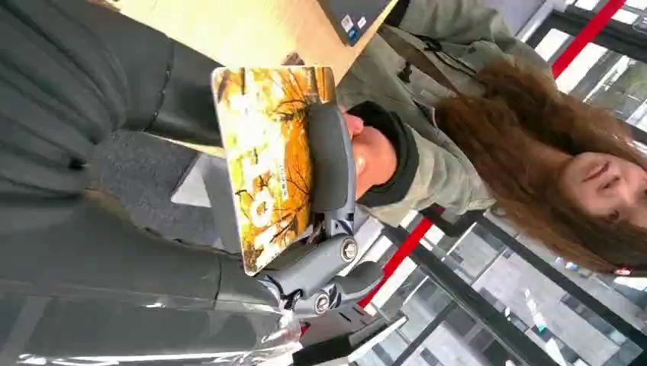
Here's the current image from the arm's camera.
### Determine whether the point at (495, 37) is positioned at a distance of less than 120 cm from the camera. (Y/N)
Y

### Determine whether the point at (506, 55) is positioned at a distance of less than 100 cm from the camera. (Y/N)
Y

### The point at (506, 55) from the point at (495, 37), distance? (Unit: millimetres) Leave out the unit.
70

